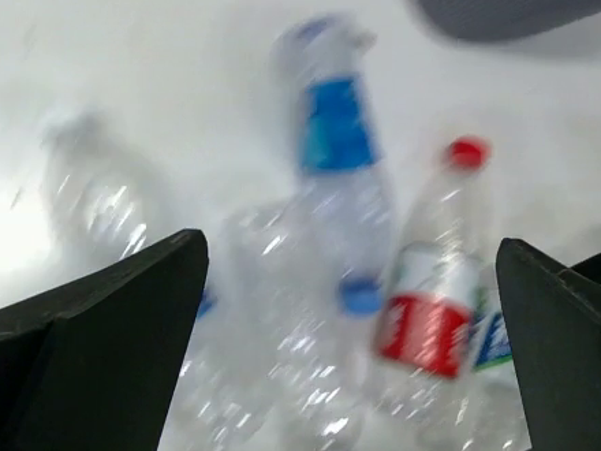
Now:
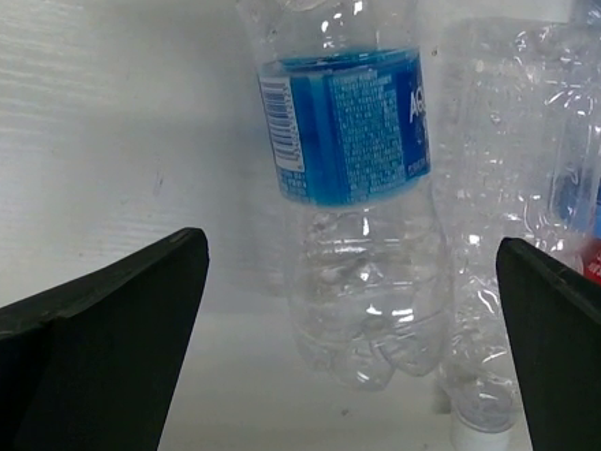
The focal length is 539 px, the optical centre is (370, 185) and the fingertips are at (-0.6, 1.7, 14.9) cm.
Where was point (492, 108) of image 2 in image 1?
[265, 261]
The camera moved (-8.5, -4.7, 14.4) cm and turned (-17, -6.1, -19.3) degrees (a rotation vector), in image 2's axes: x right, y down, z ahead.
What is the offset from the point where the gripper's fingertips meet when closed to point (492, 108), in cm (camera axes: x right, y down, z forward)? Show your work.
Match in image 1: (265, 261)
Lens distortion: small
With the camera's turn undone = (265, 261) rotated by (17, 6.1, 19.3) degrees = (330, 73)
Disparity in x = 330 - 492 = -162 px
Pixels from centre = 330 - 370 = -40 px
Depth = (focal length · move right - pixels from centre · move ahead) / disparity = (539 · (-8.5) - (-40) · 14.4) / (-162) = (-4581.5 - (-576)) / (-162) = -4005.5 / (-162) = 24.7 cm
Right of the camera = (x - centre x) · depth / focal length = (492 - 370) · 24.7 / 539 = 5.6 cm
Down from the camera = (y - centre y) · depth / focal length = (108 - 185) · 24.7 / 539 = -3.5 cm
From the fingertips = (right, down, depth) - fingertips = (5.6, -3.5, 24.7) - (-0.6, 1.7, 14.9) = (6.2, -5.2, 9.8) cm
Is that point where the fingertips would close? no
